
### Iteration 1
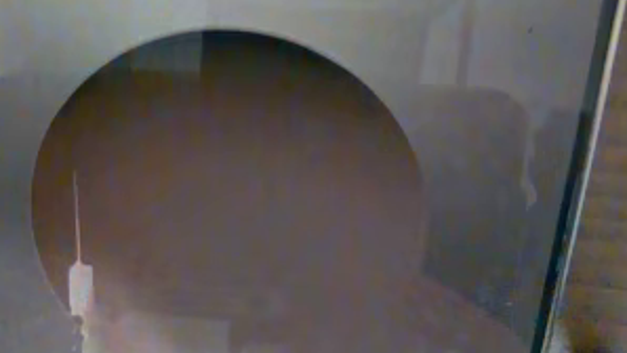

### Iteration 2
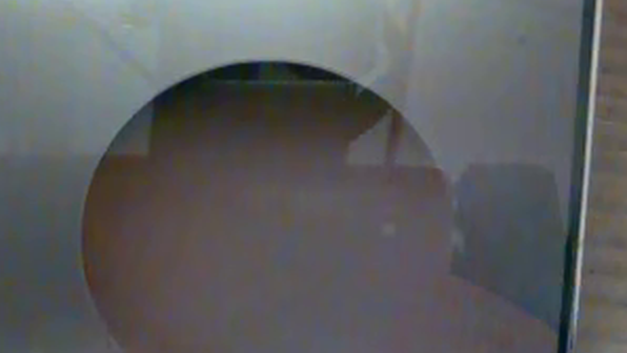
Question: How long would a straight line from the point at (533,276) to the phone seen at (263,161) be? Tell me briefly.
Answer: About 3.9 centimeters.

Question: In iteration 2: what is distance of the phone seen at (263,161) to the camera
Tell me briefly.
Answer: The camera is 8.6 centimeters from the phone seen at (263,161).

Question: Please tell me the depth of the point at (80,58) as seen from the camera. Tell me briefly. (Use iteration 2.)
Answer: Around 8.0 centimeters.

